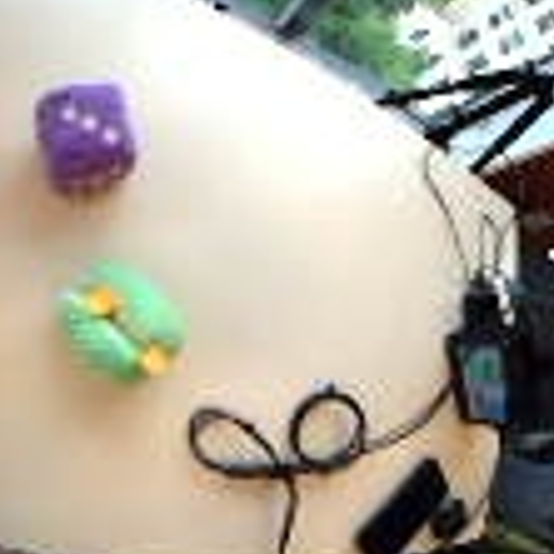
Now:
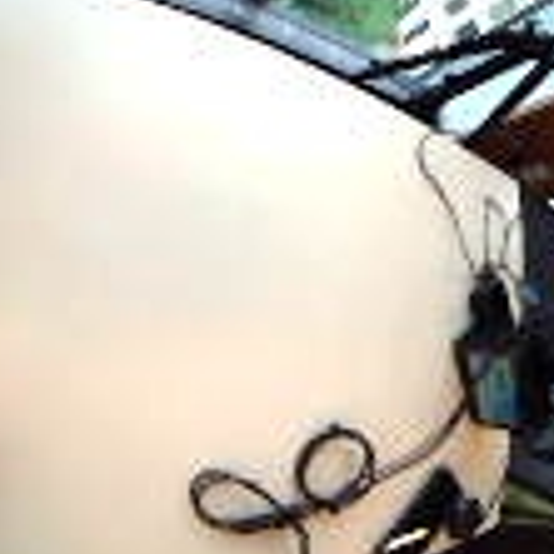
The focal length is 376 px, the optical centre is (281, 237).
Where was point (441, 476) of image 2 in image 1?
[429, 467]
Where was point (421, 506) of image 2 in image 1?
[407, 495]
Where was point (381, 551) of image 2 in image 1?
[364, 535]
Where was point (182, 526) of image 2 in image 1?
[176, 459]
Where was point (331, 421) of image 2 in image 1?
[329, 383]
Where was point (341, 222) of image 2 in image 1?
[349, 208]
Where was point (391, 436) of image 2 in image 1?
[383, 409]
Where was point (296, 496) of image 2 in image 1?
[290, 454]
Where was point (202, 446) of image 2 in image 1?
[204, 385]
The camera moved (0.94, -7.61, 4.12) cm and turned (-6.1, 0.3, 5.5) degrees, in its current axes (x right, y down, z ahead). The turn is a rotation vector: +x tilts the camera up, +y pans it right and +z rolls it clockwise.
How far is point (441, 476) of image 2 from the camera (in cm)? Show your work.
In image 1: (429, 467)
Lens distortion: too large to triangulate
Estimated depth ≈ 40.0 cm
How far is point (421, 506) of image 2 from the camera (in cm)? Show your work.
In image 1: (407, 495)
Lens distortion: too large to triangulate
Estimated depth ≈ 37.8 cm
